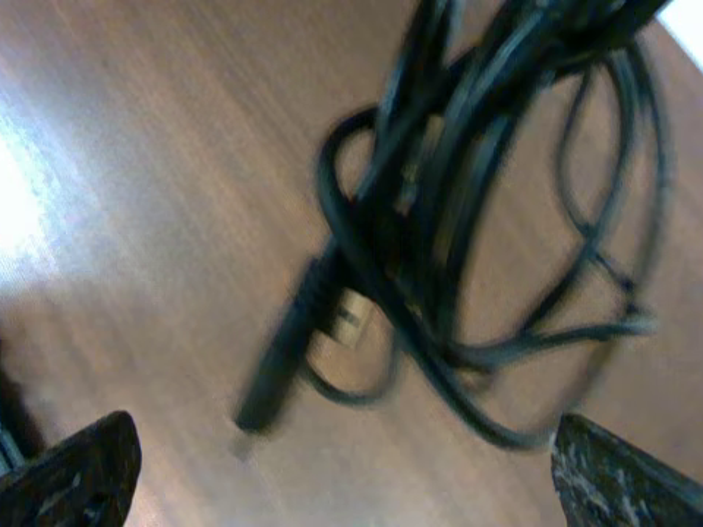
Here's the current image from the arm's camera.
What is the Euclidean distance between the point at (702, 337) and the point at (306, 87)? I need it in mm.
Taking depth into account, the point at (702, 337) and the point at (306, 87) are 449 millimeters apart.
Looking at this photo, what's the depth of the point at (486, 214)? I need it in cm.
Along the camera's viewing axis, the point at (486, 214) is 45.8 centimeters out.
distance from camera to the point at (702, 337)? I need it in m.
Looking through the camera, the point at (702, 337) is about 0.442 meters away.
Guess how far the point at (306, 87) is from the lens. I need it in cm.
Along the camera's viewing axis, the point at (306, 87) is 47.8 centimeters out.
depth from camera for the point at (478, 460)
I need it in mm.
The point at (478, 460) has a depth from the camera of 417 millimeters.
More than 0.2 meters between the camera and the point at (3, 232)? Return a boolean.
True
